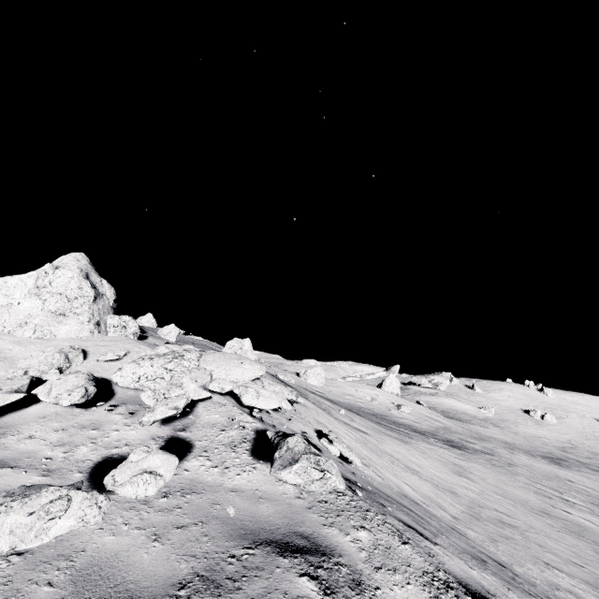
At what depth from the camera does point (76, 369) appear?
6.49 m

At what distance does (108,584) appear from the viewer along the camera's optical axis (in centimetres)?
231

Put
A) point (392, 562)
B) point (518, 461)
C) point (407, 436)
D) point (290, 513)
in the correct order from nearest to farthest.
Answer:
point (392, 562)
point (290, 513)
point (407, 436)
point (518, 461)

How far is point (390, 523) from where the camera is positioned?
12.9 ft

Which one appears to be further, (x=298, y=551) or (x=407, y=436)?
(x=407, y=436)

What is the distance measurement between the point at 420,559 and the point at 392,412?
35217 millimetres

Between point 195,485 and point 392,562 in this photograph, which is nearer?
point 392,562

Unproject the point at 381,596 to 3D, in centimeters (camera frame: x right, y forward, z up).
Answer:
(77, 281, -279)

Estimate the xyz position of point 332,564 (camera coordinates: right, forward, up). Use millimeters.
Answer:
(325, 2926, -2592)

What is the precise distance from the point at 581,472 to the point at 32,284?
60565 millimetres

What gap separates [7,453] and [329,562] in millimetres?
4426

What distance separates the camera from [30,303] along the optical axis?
790cm

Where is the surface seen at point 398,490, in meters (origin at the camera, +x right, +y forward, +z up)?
(2.72, 8.24, -5.27)

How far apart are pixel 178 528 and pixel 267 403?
292cm

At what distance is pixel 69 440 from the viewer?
4.51m

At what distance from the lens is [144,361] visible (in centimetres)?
629

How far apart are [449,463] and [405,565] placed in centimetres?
1812

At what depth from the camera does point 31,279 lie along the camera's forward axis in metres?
8.06

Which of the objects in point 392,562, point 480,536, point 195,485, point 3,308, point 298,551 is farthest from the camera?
point 480,536

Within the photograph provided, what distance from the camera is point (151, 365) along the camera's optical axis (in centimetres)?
622

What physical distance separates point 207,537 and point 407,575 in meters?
2.16

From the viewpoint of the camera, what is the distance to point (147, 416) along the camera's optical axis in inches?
144

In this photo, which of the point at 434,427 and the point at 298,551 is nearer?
the point at 298,551
